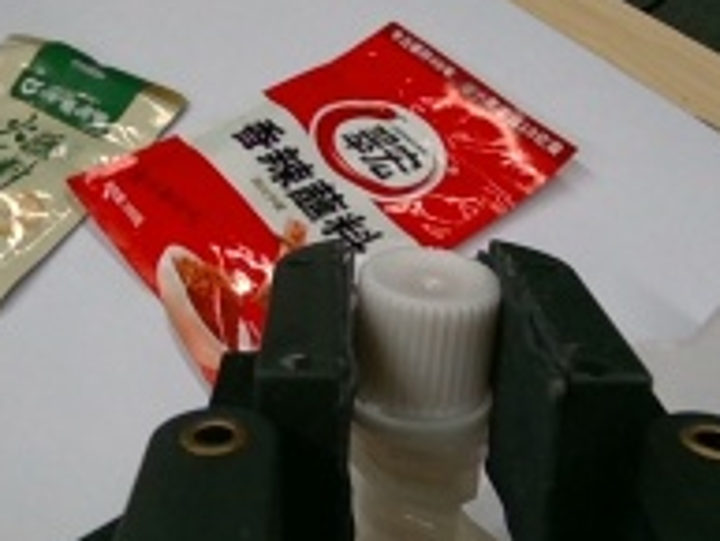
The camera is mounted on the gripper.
**Question:** Give me the direct distance from the point at (557, 460) to the point at (210, 524). [millimeters] Reply in plain English.
**Answer:** The actual distance between the point at (557, 460) and the point at (210, 524) is close to 33 mm.

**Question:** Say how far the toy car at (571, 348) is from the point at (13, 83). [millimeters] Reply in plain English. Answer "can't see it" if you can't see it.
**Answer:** can't see it

